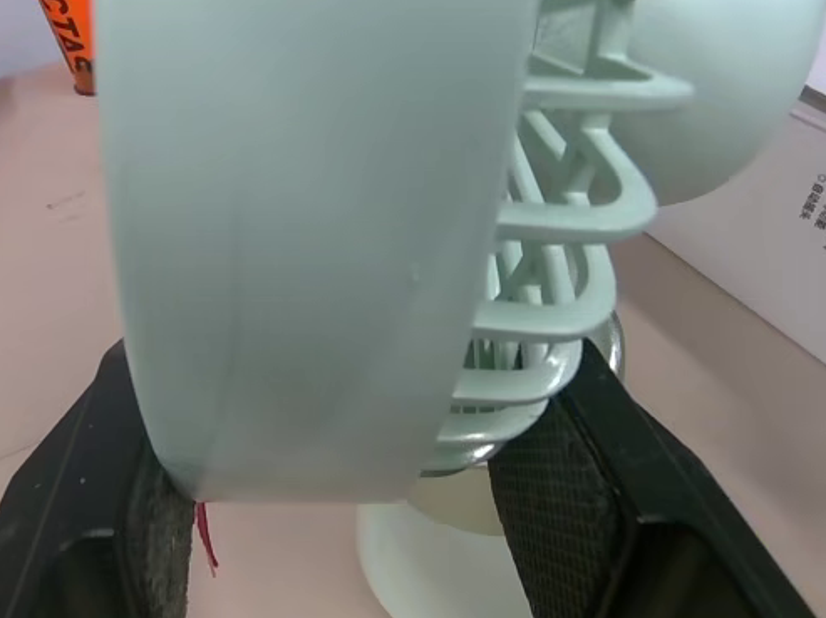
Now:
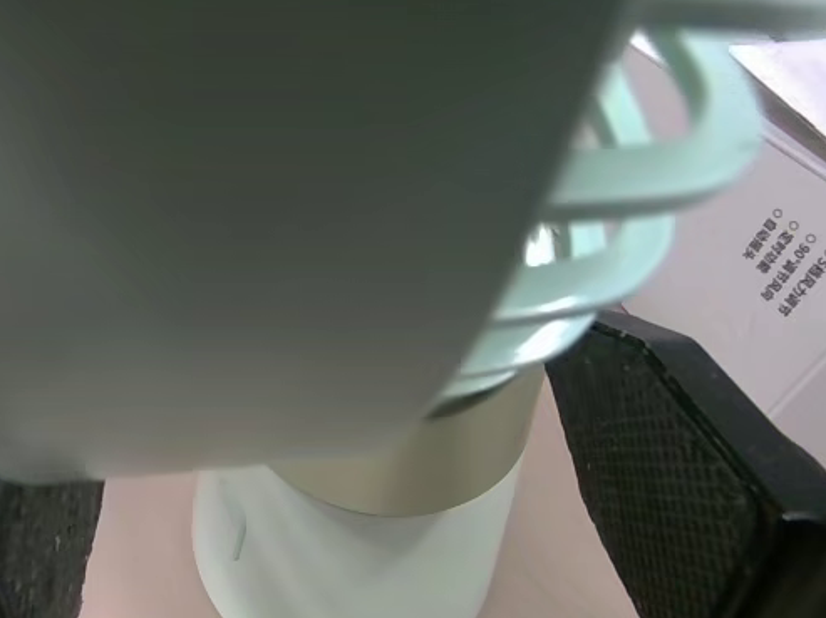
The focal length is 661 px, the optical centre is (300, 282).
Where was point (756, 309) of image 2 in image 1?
[823, 260]
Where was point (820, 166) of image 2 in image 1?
out of view
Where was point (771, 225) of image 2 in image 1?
[819, 188]
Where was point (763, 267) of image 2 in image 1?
[820, 224]
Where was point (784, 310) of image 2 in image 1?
out of view
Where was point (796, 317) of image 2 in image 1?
out of view
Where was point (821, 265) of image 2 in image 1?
out of view
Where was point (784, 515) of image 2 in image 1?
on the gripper
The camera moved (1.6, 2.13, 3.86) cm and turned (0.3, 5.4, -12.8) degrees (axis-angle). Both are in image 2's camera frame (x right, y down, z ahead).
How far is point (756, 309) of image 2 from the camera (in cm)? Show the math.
Match in image 1: (823, 260)
Lens distortion: too large to triangulate
Depth ≈ 19.9 cm
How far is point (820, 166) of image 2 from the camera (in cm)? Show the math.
Match in image 1: out of view, so can't triangulate
Depth ≈ 17.6 cm
